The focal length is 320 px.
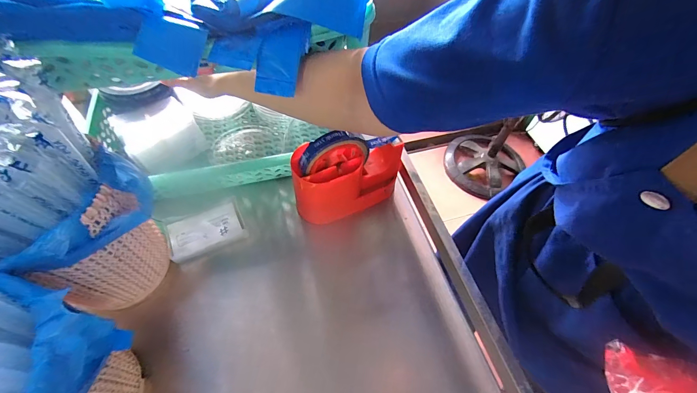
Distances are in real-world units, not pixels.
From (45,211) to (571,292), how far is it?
1.708 ft

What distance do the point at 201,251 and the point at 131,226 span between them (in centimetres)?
13.4

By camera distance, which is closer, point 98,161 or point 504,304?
point 98,161

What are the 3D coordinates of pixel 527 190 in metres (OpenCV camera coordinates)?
(0.243, -0.008, 0.431)

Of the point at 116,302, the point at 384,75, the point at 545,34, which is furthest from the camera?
the point at 116,302

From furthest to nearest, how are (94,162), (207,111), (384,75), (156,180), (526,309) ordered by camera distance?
(207,111) > (526,309) > (156,180) > (94,162) > (384,75)

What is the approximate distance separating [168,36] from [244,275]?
27.7cm

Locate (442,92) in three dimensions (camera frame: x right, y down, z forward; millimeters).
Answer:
(66, -73, 223)

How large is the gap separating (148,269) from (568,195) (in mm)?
450

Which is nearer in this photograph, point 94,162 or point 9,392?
point 9,392

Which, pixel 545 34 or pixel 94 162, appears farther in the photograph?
pixel 94 162

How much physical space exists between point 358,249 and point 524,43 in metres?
0.331

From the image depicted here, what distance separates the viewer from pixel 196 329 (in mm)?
368

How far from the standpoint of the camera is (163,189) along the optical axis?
44.3cm

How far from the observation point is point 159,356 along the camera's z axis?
0.357 meters

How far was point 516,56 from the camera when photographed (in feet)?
0.574

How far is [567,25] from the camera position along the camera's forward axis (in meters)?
0.152

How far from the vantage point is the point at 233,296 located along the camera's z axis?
1.297 feet

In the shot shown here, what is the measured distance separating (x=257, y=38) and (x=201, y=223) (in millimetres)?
261

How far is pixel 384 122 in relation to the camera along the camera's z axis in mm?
273

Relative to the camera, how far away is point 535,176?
44.3 cm

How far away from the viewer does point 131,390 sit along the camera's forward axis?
0.310 m

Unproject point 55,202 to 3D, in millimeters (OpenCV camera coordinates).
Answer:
(-212, 4, 229)
